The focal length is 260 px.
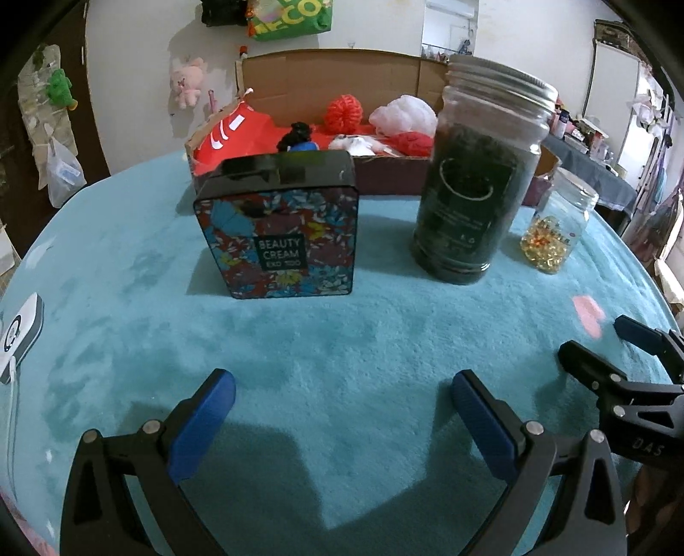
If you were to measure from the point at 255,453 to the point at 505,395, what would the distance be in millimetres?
116

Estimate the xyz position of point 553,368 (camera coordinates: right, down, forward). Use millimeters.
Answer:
(122, 42, 111)

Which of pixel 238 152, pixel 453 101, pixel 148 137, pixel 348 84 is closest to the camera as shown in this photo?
pixel 453 101

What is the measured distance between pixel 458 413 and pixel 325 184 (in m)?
0.110

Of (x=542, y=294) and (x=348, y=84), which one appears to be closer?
(x=542, y=294)

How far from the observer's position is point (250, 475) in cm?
8.1

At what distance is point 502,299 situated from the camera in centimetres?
14.3

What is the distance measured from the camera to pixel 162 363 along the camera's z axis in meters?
0.108

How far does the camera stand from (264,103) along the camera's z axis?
0.316 meters

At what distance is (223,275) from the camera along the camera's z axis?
0.123 m

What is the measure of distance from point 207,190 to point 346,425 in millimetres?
112

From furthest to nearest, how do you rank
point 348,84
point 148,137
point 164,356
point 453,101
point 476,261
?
point 148,137, point 348,84, point 476,261, point 164,356, point 453,101

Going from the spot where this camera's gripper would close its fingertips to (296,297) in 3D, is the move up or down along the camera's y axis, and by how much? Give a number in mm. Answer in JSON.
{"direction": "up", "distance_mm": 34}

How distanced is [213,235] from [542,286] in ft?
0.689

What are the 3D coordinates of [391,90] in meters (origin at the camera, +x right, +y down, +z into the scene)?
(0.079, -0.333, 0.323)

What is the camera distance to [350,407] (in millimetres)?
102

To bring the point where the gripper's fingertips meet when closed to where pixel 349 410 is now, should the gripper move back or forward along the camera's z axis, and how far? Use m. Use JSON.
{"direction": "back", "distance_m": 0.029}

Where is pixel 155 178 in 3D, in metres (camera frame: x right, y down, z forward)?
(-0.255, -0.161, 0.263)

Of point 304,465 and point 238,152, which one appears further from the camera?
point 238,152

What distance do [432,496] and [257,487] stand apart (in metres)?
0.069

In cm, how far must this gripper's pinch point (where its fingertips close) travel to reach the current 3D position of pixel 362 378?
2.1

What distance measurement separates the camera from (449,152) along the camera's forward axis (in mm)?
104

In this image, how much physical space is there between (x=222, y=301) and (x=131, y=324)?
0.212 ft

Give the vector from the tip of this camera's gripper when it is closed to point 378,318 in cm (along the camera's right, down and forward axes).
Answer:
(1.9, -2.4, 0.2)

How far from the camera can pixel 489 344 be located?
0.122 metres

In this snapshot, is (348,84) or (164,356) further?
(348,84)

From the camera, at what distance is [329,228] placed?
0.350ft
